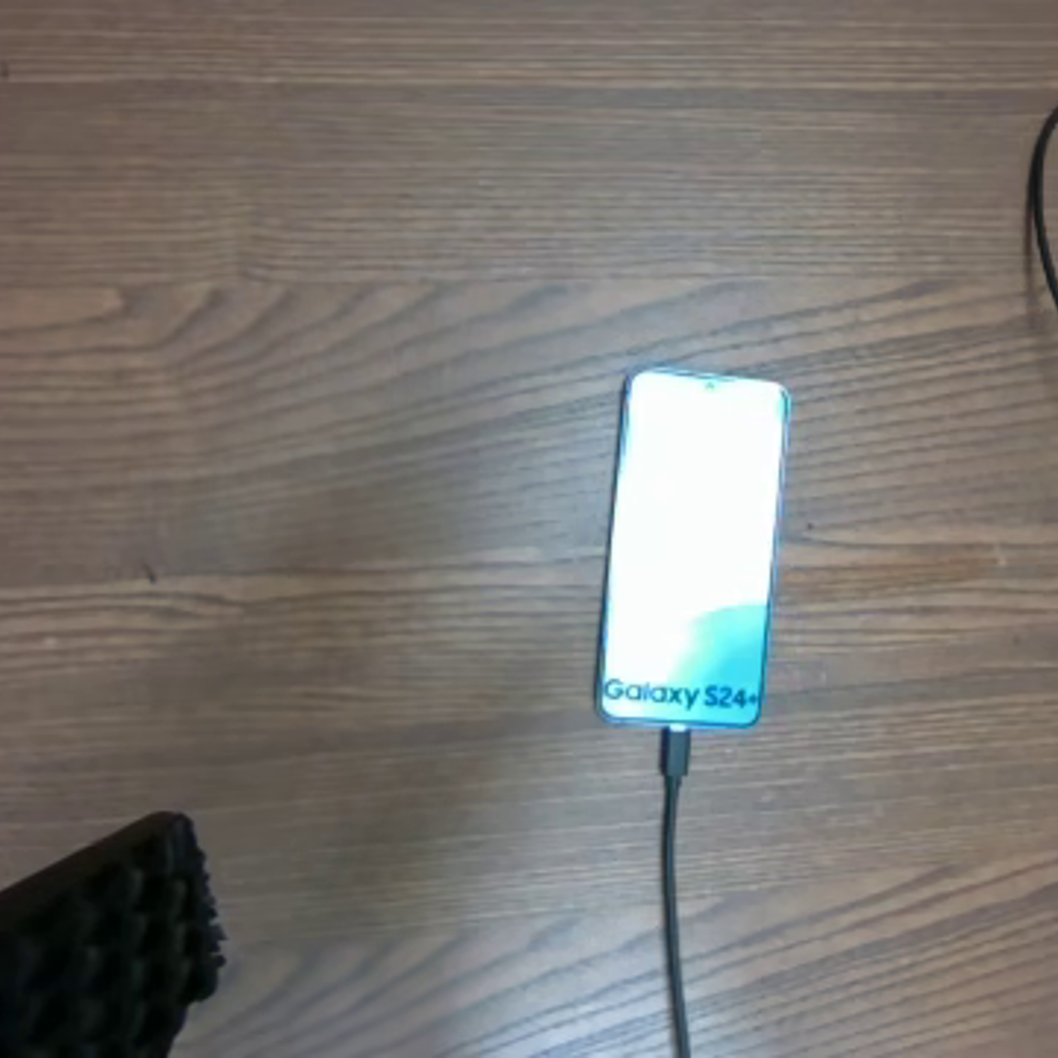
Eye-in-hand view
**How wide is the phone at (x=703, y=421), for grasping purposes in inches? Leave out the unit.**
3.0

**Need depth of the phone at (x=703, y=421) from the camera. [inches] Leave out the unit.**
17.1

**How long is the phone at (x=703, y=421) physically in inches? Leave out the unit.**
6.2

